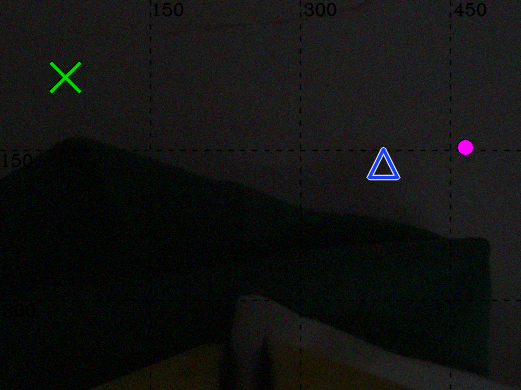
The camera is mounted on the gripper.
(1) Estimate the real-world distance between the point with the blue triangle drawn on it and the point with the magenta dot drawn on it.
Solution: 28 mm.
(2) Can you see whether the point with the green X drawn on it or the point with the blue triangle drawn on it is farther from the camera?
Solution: The point with the blue triangle drawn on it.
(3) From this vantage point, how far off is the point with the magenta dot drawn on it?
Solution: 135 mm.
